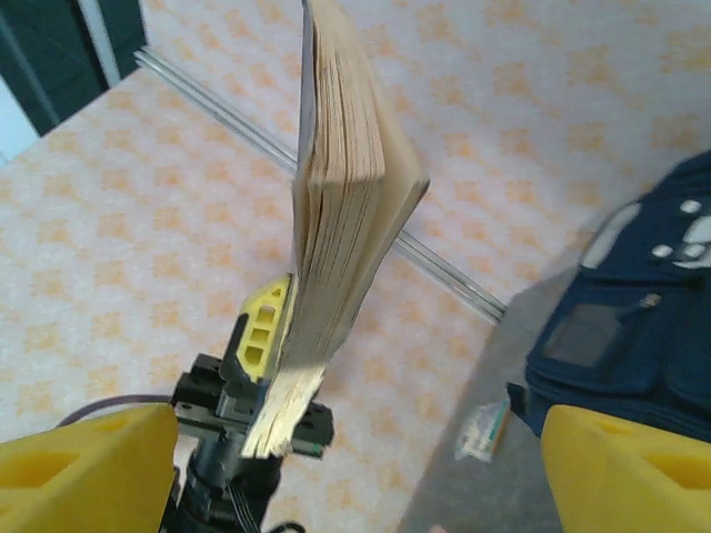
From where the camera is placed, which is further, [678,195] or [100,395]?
[100,395]

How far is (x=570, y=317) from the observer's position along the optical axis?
49.8 cm

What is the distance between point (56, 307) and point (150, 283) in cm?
14.7

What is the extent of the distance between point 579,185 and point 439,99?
9.37 inches

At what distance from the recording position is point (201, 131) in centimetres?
91.1

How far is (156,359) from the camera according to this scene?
0.730 meters

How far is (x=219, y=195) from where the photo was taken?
0.870 metres

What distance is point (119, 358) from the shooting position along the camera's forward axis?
715 millimetres

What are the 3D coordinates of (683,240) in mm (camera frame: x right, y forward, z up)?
(318, 422, 22)

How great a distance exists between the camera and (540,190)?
2.174 ft

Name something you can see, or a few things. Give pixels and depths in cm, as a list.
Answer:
- bag (633, 321): 40.5 cm
- book (346, 243): 10.4 cm

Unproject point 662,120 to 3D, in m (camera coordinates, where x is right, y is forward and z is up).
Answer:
(0.349, 0.496, 0.164)

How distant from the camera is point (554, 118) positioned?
56.4cm

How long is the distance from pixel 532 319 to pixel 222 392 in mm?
628

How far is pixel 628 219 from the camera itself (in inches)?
20.67

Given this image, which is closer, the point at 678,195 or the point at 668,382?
the point at 668,382

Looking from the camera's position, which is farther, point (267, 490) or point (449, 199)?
point (449, 199)

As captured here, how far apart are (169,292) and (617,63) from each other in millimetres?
746
